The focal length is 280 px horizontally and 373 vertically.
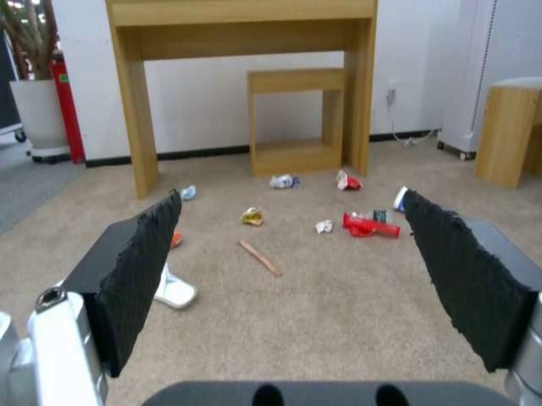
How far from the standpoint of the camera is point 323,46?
1.761 meters

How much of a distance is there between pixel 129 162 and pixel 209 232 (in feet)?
3.977

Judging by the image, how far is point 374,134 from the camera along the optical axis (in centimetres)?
226.4

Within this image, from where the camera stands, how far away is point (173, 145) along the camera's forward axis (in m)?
2.067

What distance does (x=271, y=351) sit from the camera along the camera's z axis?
0.696 m

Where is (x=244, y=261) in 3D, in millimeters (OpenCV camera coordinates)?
(-103, 166, 1014)

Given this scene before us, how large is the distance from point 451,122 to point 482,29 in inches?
17.92

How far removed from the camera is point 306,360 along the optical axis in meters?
0.672

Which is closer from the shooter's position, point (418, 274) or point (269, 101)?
point (418, 274)

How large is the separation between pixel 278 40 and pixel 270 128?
20.89 inches

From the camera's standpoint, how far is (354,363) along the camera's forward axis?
0.659m

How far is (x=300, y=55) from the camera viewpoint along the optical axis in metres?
2.026

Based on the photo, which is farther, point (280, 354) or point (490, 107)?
point (490, 107)

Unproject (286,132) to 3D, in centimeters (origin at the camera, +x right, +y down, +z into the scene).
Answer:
(11.3, -41.1, 214.3)

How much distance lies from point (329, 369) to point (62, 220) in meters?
1.392

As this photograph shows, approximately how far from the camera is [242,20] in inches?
52.49

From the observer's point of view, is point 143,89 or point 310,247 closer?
point 310,247

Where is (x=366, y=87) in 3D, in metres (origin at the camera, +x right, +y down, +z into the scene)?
(0.526, -0.483, 1.514)

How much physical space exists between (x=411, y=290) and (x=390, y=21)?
1.783 m

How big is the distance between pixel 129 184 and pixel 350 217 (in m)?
1.358

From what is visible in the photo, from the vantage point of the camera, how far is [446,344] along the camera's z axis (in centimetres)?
69.1

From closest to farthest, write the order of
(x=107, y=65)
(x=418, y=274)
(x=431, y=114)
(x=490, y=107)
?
(x=418, y=274) < (x=490, y=107) < (x=107, y=65) < (x=431, y=114)

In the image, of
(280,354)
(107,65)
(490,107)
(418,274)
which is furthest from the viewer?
(107,65)
